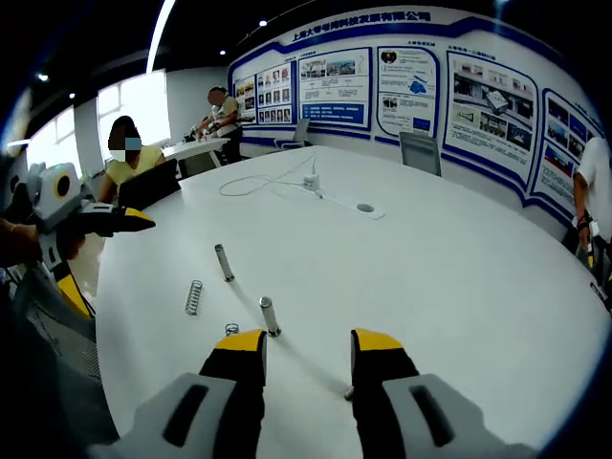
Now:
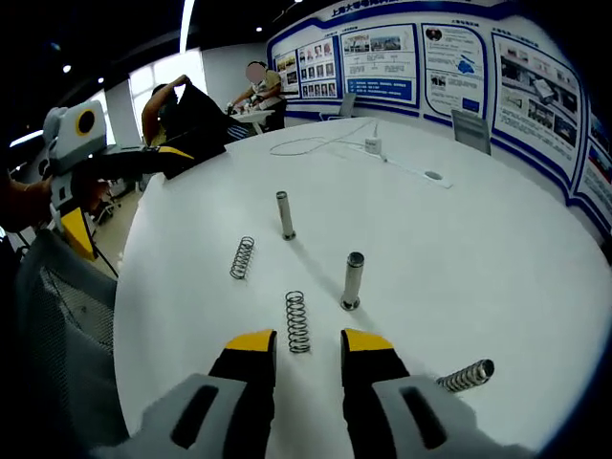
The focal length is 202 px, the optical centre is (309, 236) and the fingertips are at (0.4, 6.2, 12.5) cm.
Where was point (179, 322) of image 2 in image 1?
[151, 350]
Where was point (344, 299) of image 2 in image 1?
[268, 329]
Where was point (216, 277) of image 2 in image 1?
[175, 314]
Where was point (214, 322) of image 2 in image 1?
[179, 349]
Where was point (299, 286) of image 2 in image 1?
[238, 318]
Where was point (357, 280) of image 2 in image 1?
[271, 316]
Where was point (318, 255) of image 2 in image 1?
[252, 293]
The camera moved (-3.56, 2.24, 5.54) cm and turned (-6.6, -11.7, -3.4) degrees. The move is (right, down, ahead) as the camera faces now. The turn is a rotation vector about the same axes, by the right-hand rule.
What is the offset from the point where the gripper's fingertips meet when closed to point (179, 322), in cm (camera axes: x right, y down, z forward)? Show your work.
Match in image 1: (151, 350)
Lens distortion: too large to triangulate
Depth by eye ~ 15.4 cm
Right of the camera ~ -12.7 cm
Down from the camera ~ 8.4 cm
From the fingertips = (right, down, depth) - fingertips = (-12.7, 8.4, 15.4) - (0.4, 6.2, 12.5) = (-13.1, 2.2, 2.9) cm
Would the fingertips close on that exact spot? no
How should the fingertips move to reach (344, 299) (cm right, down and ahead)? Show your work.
Match in image 1: (268, 329)
Lens distortion: too large to triangulate
Depth by eye ~ 15.9 cm
Right of the camera ~ 2.9 cm
Down from the camera ~ 5.2 cm
From the fingertips = (right, down, depth) - fingertips = (2.9, 5.2, 15.9) - (0.4, 6.2, 12.5) = (2.5, -1.0, 3.4) cm
Would the fingertips close on that exact spot? no
